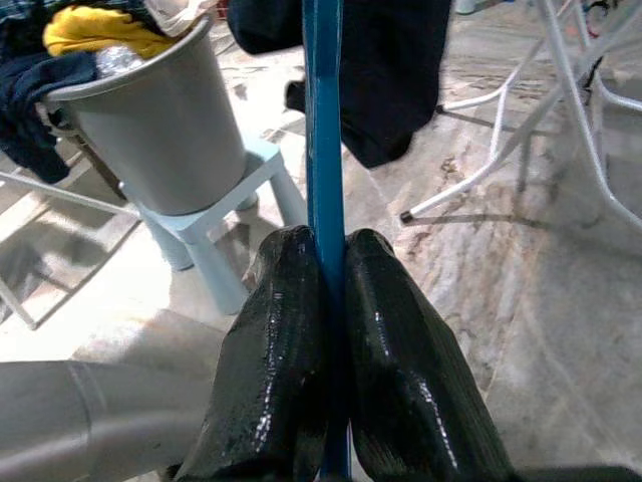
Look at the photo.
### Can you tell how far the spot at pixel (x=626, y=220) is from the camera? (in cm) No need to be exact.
87cm

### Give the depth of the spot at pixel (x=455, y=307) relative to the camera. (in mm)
911mm

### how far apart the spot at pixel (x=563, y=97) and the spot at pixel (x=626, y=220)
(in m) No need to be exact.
0.32m

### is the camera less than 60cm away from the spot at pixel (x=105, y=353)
no

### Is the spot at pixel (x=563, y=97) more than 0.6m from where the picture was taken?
yes

